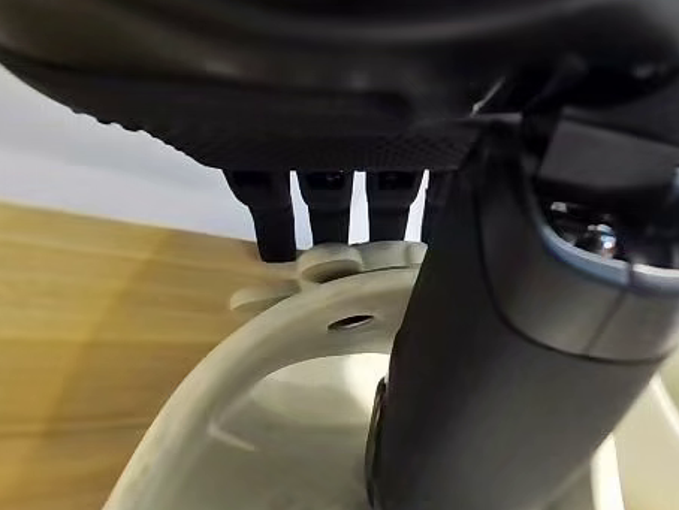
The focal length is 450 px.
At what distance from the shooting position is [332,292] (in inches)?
3.80

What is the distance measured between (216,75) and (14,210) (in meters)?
0.154

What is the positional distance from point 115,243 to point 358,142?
0.146 metres

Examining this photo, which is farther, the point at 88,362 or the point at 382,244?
the point at 88,362

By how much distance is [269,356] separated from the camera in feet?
0.346

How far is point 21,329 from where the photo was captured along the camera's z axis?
6.64 inches

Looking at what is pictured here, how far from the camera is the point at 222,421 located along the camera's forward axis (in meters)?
0.125

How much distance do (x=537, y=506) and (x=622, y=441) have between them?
90mm

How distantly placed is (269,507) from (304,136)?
0.088m

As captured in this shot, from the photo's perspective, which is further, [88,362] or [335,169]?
[88,362]

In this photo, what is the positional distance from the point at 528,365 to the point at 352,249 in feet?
0.178

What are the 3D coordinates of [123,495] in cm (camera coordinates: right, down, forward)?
(-4.7, 5.2, 10.2)

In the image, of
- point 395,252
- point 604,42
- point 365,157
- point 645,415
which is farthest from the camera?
point 645,415

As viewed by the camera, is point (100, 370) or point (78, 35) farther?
point (100, 370)

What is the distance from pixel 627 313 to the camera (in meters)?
0.055

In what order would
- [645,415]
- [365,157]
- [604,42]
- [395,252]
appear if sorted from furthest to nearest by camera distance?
[645,415] → [395,252] → [365,157] → [604,42]

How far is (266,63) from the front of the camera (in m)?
0.054

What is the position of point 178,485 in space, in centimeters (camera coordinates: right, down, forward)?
(-3.7, 5.4, 10.8)

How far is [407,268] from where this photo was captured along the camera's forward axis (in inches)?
3.76

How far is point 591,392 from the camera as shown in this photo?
63mm

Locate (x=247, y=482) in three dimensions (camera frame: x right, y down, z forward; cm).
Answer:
(-2.2, 5.6, 11.4)

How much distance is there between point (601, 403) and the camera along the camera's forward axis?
0.211ft

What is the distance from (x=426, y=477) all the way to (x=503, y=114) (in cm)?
6.5
